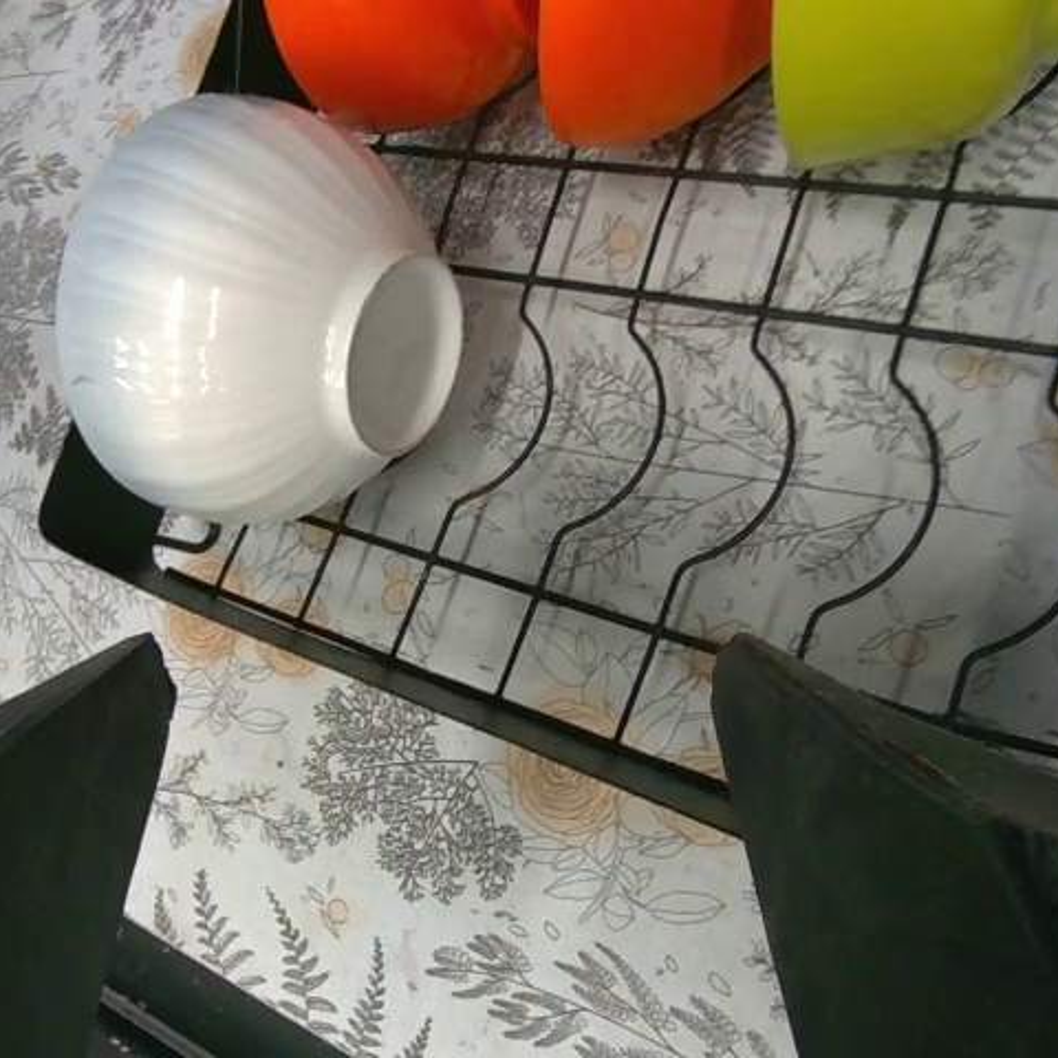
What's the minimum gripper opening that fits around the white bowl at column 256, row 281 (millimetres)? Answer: 101 millimetres or so.
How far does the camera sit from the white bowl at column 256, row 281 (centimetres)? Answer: About 21.8 centimetres from the camera.
